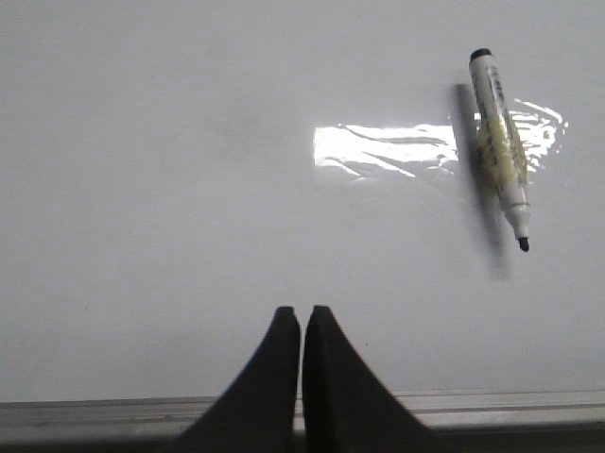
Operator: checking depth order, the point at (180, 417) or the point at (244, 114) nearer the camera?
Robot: The point at (180, 417).
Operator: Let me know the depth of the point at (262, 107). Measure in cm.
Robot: ~29.7 cm.
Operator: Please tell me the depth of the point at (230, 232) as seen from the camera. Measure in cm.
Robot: ~26.5 cm.
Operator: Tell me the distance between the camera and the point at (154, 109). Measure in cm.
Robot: ~29.0 cm.
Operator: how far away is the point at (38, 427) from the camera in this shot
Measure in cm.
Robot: ~20.7 cm.
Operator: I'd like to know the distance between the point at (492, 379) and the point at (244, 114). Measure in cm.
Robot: ~20.8 cm.
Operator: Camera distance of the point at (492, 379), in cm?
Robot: ~24.9 cm.
